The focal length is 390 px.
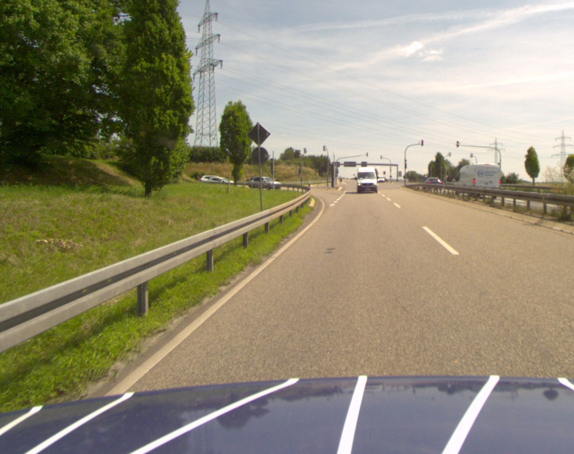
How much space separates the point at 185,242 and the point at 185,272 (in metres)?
5.58

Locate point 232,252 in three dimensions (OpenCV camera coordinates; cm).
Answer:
(-106, 53, 905)

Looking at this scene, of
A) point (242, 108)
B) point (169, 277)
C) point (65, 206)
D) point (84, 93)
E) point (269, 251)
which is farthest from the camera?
point (242, 108)

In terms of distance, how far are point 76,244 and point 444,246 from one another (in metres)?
8.27

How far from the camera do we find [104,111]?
20.1 metres

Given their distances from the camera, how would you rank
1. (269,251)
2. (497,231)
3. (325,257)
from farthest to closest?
(497,231)
(269,251)
(325,257)

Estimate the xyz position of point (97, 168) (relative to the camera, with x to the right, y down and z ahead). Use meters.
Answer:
(-11.20, -3.79, 26.65)

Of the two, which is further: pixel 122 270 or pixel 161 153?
pixel 161 153

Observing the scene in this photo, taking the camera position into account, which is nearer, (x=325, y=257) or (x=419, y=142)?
(x=325, y=257)

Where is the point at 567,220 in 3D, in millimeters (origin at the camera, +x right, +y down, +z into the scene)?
(8210, -116, 10039)

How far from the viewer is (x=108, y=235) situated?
1107 centimetres

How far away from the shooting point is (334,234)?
11436mm

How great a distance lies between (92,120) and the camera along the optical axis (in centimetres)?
2120

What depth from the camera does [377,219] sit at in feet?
48.5

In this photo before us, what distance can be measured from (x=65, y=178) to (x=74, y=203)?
10.3 meters

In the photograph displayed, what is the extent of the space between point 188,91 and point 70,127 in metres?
8.74

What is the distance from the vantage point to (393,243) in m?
9.31

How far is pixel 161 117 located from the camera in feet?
51.6

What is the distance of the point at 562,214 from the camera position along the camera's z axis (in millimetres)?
10197

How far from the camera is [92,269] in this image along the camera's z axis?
343 inches

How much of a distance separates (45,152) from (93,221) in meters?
12.4

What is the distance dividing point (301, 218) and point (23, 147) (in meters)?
14.0

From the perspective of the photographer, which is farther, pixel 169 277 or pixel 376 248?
pixel 376 248
